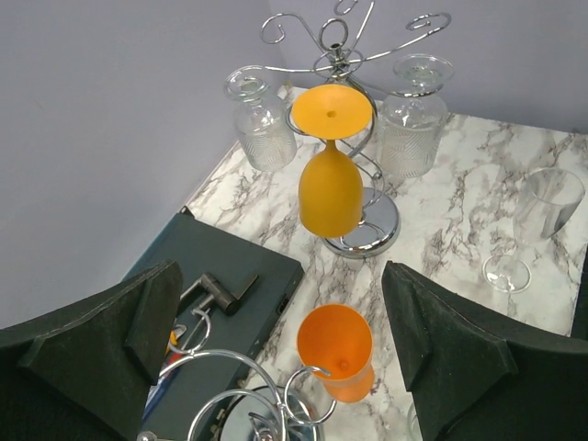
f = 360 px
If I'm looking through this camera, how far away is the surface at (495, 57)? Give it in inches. About 26.5 inches
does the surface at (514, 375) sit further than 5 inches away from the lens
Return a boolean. False
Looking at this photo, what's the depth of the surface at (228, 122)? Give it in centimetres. About 83.3 centimetres
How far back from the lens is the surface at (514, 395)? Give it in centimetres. About 6.3 centimetres
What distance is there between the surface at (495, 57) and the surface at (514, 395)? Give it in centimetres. About 77.7 centimetres
